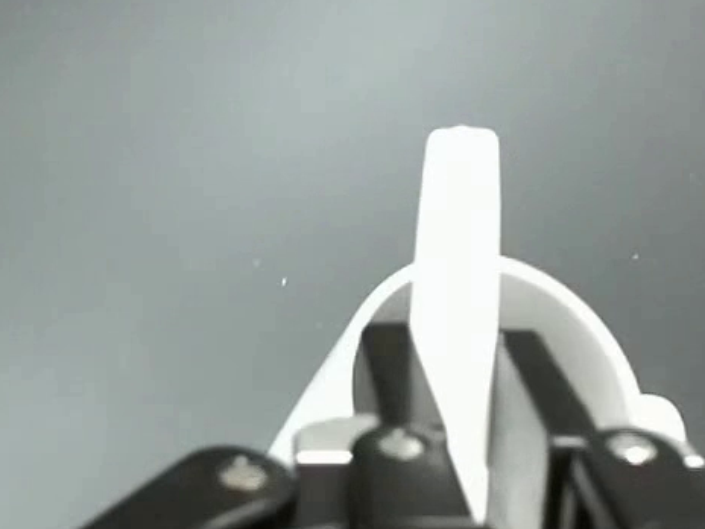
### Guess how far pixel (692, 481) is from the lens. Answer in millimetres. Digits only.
127

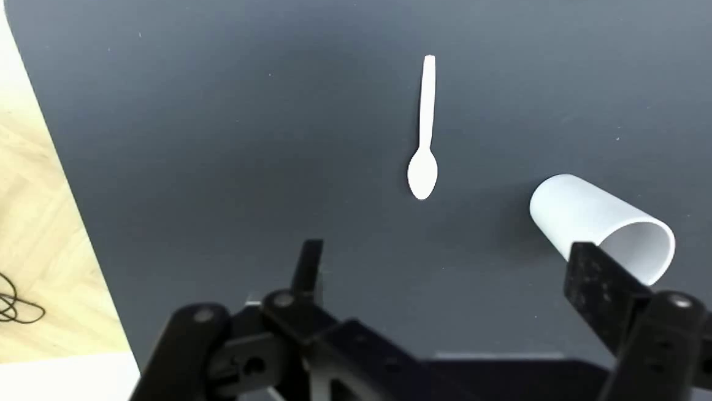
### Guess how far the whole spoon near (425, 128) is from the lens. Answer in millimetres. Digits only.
462

